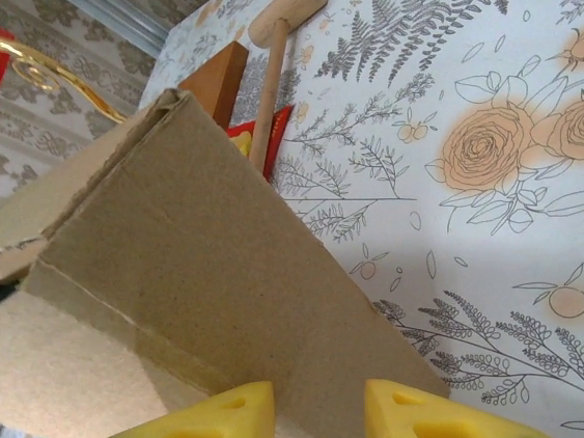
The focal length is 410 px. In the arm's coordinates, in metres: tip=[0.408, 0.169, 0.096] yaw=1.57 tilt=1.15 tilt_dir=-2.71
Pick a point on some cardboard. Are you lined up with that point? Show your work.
Cardboard: at (178, 286)
Going straight down, the gripper lands at: (472, 427)
Error right in the image ~ -0.001 m
Error up in the image ~ 0.017 m
Image right, in the arm's axes = (cos(yaw), sin(yaw)) = (cos(1.57), sin(1.57)) = (0.001, 1.000)
Image up, in the arm's axes = (-sin(yaw), cos(yaw)) = (-1.000, 0.001)
Move = error right * image right + error up * image up = -0.001 * (0.001, 1.000) + 0.017 * (-1.000, 0.001) = (-0.017, -0.001) m
Target = tip + move = (0.408, 0.169) + (-0.017, -0.001) = (0.391, 0.168) m
Length of the move = sqrt((-0.017)**2 + (-0.001)**2) = 0.017 m
Lined up (within 0.02 m)? 0.017 < 0.02, so yes
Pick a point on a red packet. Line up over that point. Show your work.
Red packet: at (280, 121)
Going straight down, the gripper lands at: (472, 427)
Error right in the image ~ -0.095 m
Error up in the image ~ 0.219 m
Image right, in the arm's axes = (cos(yaw), sin(yaw)) = (cos(1.57), sin(1.57)) = (0.001, 1.000)
Image up, in the arm's axes = (-sin(yaw), cos(yaw)) = (-1.000, 0.001)
Move = error right * image right + error up * image up = -0.095 * (0.001, 1.000) + 0.219 * (-1.000, 0.001) = (-0.219, -0.095) m
Target = tip + move = (0.408, 0.169) + (-0.219, -0.095) = (0.189, 0.074) m
Length of the move = sqrt((-0.219)**2 + (-0.095)**2) = 0.239 m
Lined up before moving (within 0.02 m)? 0.239 >= 0.02, so no
